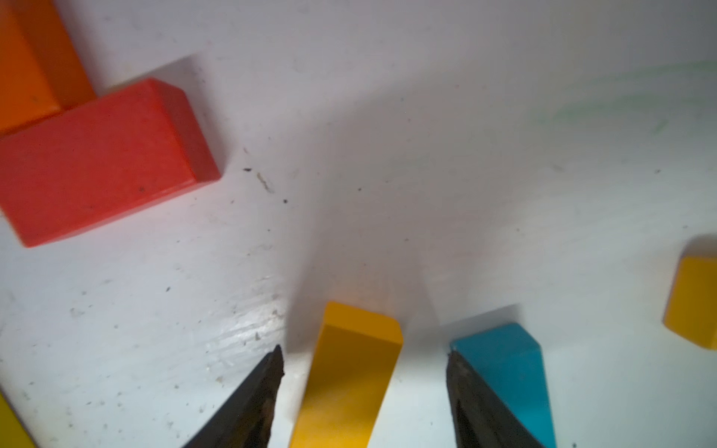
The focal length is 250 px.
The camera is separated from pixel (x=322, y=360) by 8.4 centimeters.
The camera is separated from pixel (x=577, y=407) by 11.4 centimeters.
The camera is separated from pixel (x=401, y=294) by 10.1 centimeters.
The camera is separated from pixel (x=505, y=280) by 10.0 centimeters.
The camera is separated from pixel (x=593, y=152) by 9.1 centimeters.
